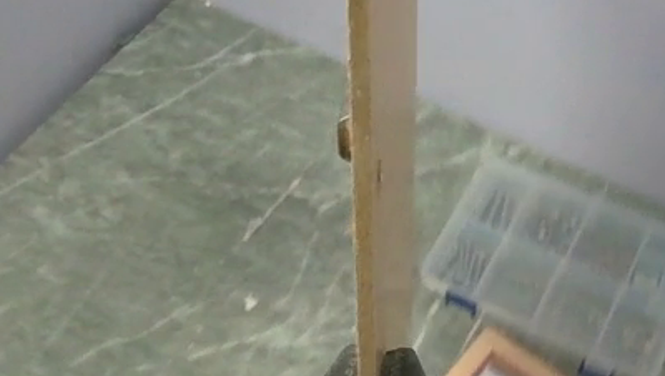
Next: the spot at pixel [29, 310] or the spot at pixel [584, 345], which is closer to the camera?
the spot at pixel [584, 345]
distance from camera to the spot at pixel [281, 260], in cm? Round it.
66 cm
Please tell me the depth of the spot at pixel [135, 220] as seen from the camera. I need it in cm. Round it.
71 cm
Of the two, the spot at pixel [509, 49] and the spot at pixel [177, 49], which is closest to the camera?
the spot at pixel [509, 49]
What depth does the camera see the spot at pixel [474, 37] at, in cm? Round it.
63 cm
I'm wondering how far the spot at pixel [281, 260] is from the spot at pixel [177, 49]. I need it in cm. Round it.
30 cm
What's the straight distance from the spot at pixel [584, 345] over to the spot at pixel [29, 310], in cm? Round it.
49 cm
